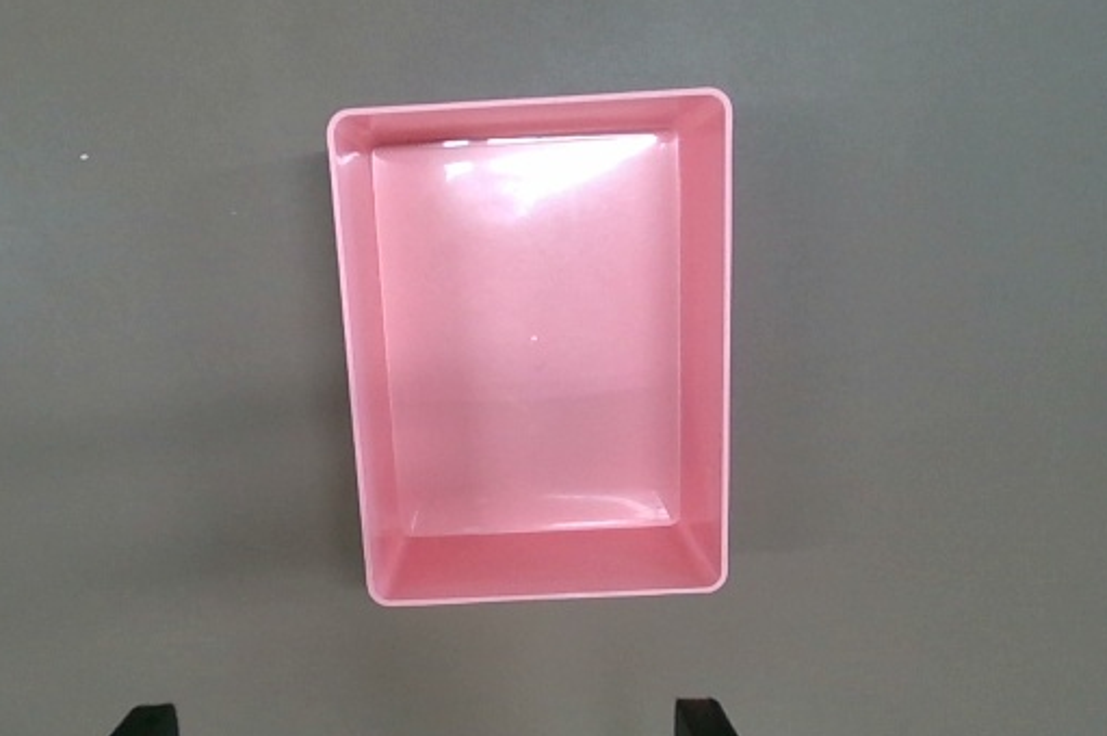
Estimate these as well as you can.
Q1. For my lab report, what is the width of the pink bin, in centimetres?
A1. 24.4

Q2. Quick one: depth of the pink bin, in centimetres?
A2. 60.7

